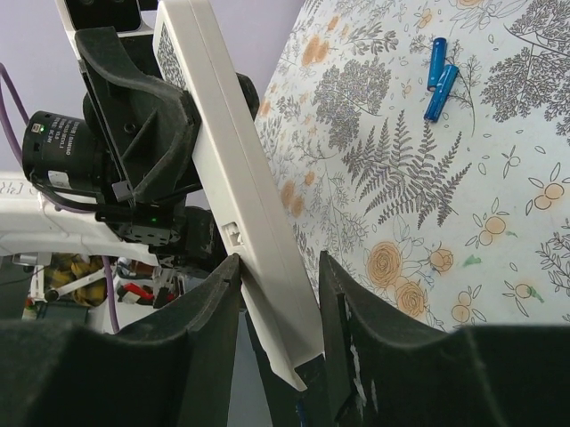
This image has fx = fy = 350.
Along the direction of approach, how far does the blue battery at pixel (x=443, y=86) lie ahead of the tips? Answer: 171 mm.
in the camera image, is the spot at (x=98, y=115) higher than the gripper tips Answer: Yes.
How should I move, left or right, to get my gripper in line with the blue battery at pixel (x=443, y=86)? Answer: Right.
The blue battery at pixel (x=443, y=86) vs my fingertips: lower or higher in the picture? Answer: Higher.
